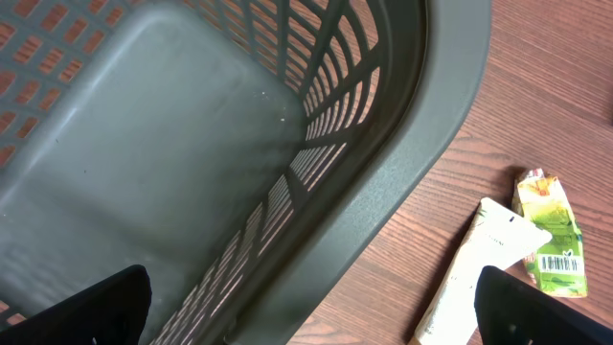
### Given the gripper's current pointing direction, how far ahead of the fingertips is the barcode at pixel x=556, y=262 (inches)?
Approx. 8in.

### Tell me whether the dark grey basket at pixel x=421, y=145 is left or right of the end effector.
The answer is right.

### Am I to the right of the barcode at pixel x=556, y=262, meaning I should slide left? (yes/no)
No.

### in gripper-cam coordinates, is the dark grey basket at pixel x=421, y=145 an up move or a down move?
Up, in the image.

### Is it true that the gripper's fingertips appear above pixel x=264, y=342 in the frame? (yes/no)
Yes.

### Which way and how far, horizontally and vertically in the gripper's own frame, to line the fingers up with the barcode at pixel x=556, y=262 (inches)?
Move 11in right and 7in down.

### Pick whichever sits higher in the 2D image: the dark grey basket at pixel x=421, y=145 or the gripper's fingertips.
The dark grey basket at pixel x=421, y=145 is higher in the 2D image.

